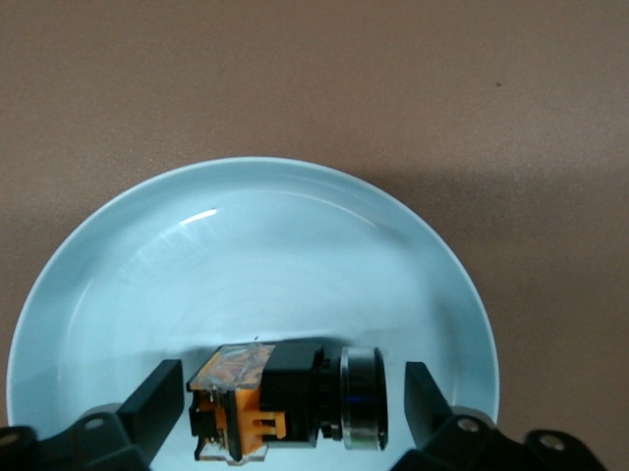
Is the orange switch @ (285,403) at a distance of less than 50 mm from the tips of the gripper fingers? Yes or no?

Yes.

